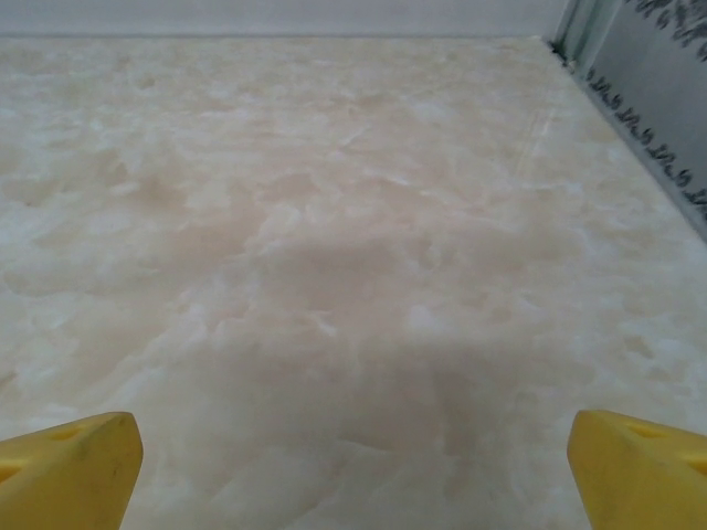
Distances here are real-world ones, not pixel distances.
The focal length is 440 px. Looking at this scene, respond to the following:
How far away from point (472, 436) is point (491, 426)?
0.40 inches

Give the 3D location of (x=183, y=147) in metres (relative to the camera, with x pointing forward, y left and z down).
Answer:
(0.302, 0.119, -0.086)

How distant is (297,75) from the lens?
372 millimetres

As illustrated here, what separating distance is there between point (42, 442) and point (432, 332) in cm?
17.0

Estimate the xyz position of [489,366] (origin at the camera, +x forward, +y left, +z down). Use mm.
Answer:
(207, -65, 46)

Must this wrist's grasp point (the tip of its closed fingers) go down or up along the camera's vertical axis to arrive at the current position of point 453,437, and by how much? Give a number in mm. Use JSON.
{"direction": "down", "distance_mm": 37}

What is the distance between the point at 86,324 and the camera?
0.211 m

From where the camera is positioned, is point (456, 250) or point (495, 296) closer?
point (495, 296)

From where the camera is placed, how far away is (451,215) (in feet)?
0.892

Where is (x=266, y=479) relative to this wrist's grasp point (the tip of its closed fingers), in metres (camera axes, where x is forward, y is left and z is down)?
(0.078, 0.035, 0.048)

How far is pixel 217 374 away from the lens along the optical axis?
0.650 feet

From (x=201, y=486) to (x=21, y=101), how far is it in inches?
13.02

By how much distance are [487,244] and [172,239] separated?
0.602 feet

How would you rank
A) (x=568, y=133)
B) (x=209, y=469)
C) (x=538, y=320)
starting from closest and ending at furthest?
(x=209, y=469) < (x=538, y=320) < (x=568, y=133)

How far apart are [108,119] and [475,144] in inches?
10.72

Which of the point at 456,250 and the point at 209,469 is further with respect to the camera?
the point at 456,250

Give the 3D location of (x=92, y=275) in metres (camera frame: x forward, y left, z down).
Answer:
(0.230, 0.139, 0.003)

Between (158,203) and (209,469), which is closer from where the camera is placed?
(209,469)

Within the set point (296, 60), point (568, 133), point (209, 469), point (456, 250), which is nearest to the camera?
point (209, 469)

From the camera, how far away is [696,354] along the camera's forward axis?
0.710 feet

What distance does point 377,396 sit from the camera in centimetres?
19.5

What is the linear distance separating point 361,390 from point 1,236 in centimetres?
22.1

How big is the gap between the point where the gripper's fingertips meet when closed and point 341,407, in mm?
101

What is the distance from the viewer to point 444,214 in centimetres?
27.2

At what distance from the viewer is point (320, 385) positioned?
197mm

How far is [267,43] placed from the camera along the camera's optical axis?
0.407 m

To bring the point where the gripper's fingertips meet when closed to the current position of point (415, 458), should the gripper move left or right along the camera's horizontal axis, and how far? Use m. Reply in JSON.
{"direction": "right", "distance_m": 0.025}
